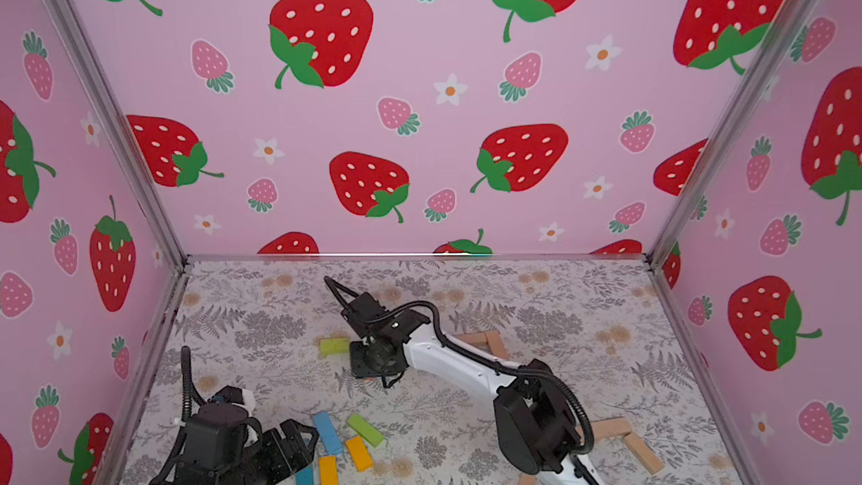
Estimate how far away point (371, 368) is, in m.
0.92
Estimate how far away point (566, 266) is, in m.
1.22
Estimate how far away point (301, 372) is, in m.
1.03
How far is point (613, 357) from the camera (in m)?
1.05
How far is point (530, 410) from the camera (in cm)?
67.3
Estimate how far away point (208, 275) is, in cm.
120.5
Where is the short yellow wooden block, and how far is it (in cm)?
(363, 461), 90.4 cm
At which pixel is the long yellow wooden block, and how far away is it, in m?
(328, 466), 0.898 m
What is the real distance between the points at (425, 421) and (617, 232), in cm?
67.7
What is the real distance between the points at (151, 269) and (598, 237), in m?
1.08
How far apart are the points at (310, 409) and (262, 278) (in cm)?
37.4
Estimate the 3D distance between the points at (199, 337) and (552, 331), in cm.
76.7
